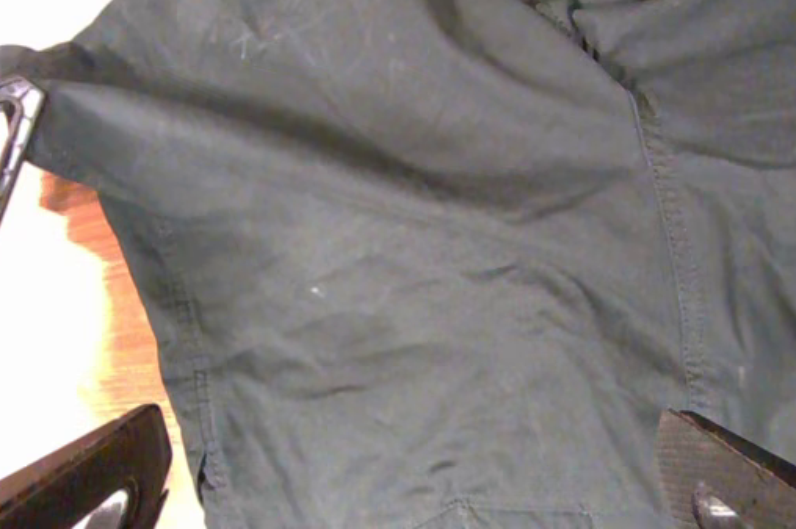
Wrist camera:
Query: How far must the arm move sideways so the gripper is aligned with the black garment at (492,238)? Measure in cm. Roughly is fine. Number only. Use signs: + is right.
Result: 3
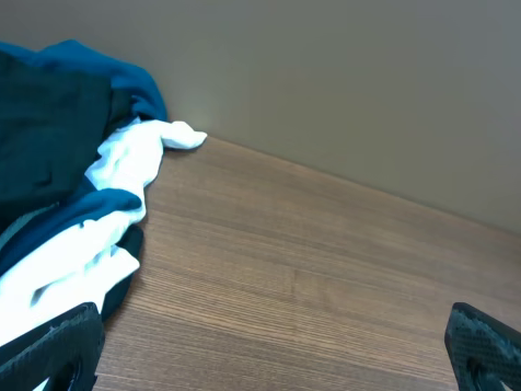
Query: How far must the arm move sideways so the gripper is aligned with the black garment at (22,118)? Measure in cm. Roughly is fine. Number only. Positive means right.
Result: -25
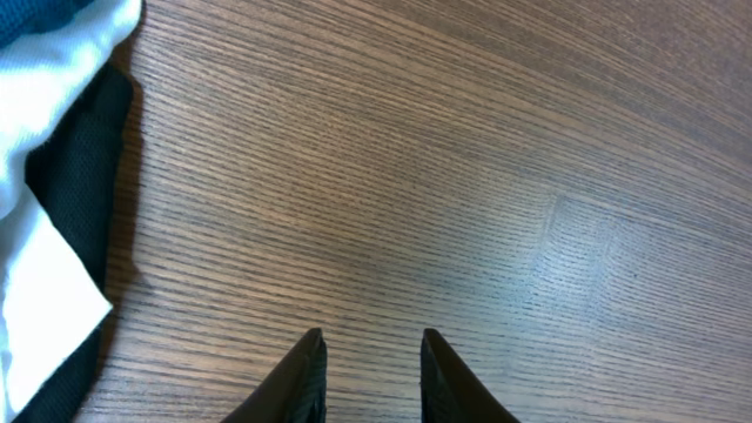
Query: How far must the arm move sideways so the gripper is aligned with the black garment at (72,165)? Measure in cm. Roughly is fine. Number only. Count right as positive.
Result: -8
